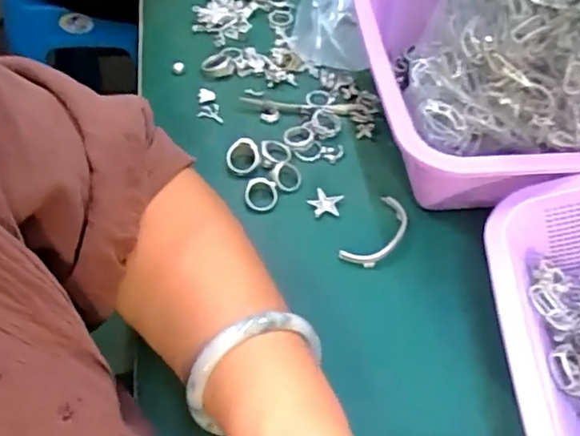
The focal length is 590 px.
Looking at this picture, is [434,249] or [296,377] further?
[434,249]

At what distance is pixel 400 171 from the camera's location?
1.452ft

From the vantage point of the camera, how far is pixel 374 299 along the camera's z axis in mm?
396

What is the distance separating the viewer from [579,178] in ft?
1.160

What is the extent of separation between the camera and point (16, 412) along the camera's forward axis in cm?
19.9

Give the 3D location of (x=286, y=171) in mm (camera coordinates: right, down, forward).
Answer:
(-3, -35, 438)

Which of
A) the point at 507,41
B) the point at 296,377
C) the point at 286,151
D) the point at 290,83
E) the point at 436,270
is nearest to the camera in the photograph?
the point at 296,377

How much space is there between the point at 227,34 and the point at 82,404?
1.297 ft

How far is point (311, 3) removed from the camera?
1.711 feet

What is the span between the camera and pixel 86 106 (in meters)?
0.286

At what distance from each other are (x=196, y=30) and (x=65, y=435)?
16.30 inches

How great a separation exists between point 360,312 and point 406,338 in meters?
0.034

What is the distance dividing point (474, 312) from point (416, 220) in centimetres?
7.6

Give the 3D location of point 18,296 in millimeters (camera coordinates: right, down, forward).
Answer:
(-104, 30, 219)

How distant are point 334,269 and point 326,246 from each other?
0.017 m

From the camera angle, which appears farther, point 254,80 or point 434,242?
point 254,80

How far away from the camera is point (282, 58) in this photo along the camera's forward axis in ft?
1.688

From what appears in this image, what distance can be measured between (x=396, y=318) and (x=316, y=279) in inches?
2.30

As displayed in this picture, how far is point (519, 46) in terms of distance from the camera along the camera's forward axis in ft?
1.106

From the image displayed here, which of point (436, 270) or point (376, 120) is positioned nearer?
point (436, 270)

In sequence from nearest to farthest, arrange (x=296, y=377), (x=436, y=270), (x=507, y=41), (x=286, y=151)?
(x=296, y=377) < (x=507, y=41) < (x=436, y=270) < (x=286, y=151)

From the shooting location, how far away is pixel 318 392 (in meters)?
0.249

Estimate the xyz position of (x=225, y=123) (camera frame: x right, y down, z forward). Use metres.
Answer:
(-0.052, -0.076, 0.469)
